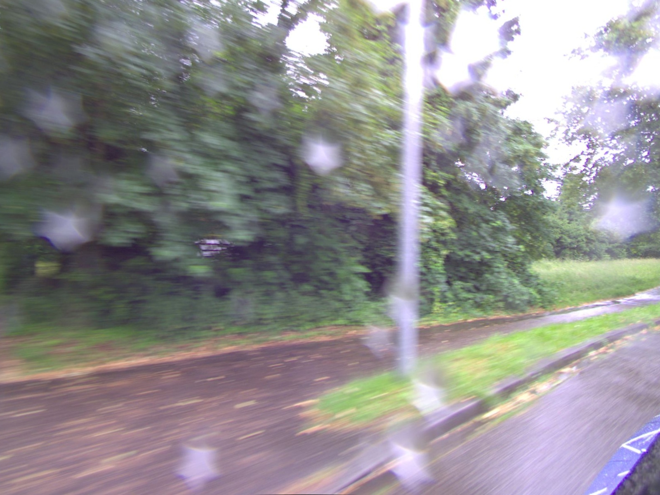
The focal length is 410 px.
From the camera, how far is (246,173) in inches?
278

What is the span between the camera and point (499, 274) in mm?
17965

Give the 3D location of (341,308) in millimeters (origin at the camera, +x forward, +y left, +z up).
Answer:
(10807, -288, -1551)

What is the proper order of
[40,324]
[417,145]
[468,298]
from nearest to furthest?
[417,145] → [40,324] → [468,298]

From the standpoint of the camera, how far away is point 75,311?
25.4ft

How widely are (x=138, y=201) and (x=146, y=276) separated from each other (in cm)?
273

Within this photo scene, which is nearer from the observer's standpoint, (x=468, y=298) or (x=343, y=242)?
(x=343, y=242)

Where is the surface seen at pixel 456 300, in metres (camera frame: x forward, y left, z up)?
(14.02, -4.23, -1.72)

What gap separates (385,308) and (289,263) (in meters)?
3.38

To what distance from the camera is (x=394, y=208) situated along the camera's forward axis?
7.49 metres

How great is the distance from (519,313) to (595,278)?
56.5 feet

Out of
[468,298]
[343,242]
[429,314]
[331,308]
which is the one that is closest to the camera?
[331,308]

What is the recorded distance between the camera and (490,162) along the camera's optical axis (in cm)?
1419

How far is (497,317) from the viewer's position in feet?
46.1

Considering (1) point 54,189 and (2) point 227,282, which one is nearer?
(1) point 54,189

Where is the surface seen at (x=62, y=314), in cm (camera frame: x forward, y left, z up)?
(793, 535, -130)

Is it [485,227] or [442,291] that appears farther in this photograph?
[485,227]

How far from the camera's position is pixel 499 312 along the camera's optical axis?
582 inches

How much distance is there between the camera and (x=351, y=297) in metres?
10.00

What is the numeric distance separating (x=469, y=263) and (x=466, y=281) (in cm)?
68

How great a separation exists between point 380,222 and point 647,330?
7.85m

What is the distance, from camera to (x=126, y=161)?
6542 millimetres

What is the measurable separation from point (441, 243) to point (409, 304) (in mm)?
3256
